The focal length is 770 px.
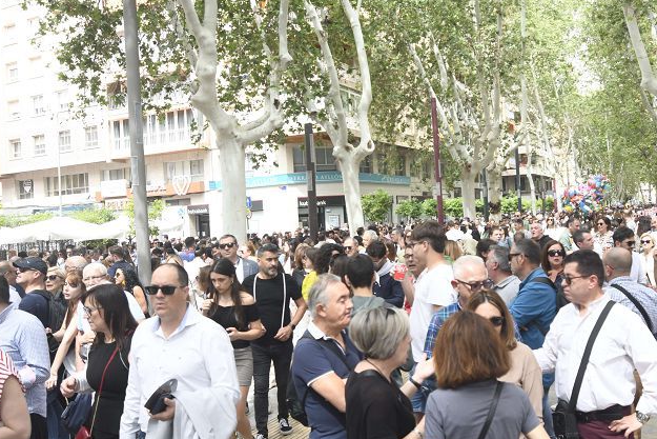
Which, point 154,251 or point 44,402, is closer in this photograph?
point 44,402

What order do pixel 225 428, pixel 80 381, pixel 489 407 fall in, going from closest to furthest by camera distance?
1. pixel 489 407
2. pixel 225 428
3. pixel 80 381

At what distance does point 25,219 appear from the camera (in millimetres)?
42503

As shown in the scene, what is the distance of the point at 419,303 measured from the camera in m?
6.18

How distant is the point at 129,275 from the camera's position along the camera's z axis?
937 cm

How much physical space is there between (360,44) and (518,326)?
47.8 ft

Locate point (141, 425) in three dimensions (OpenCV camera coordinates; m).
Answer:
(-0.99, 1.10, 4.27)

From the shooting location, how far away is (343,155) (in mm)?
21090

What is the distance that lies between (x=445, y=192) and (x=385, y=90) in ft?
90.5

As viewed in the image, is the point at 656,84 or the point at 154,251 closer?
the point at 656,84

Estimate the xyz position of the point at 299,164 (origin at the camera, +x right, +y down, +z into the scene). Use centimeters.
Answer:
(-163, -313, 4407)

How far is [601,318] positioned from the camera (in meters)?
4.27

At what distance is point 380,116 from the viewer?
3340 centimetres

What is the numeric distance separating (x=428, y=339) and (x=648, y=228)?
382 inches

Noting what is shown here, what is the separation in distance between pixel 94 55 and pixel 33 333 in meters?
11.8

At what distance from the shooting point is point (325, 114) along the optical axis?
20.9 metres

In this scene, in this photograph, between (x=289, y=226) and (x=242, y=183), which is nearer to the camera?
(x=242, y=183)

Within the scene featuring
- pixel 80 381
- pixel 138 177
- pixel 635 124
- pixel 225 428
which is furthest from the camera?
pixel 635 124

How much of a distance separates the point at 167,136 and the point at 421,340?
40701 millimetres

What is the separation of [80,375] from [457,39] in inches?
812

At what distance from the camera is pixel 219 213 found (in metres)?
43.6

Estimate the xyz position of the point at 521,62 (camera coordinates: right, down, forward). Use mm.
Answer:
(7326, -5940, 28385)

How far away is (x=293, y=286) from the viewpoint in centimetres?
764
